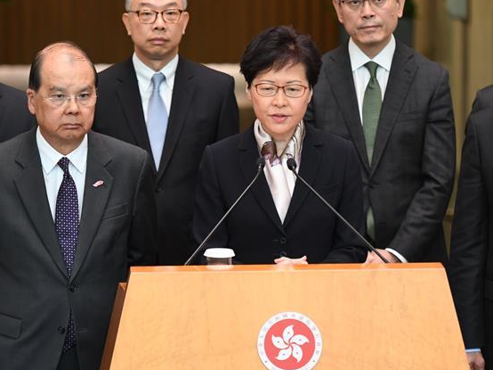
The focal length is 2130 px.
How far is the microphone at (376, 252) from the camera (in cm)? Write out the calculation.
Edge pixels: (287, 159), (382, 262)
True span across the view ≈ 35.0 cm
Span in pixels = √((382 − 287)² + (262 − 159)²) = 140 px
Depth = focal length × true span / span in pixels = 2130 × 35.0 / 140 = 532.5 cm
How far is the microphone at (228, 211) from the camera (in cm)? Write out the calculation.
Edge pixels: (263, 160), (188, 265)
True span across the view ≈ 32.9 cm
Span in pixels = √((263 − 188)² + (265 − 160)²) = 129 px
Depth = focal length × true span / span in pixels = 2130 × 32.9 / 129 = 543.2 cm
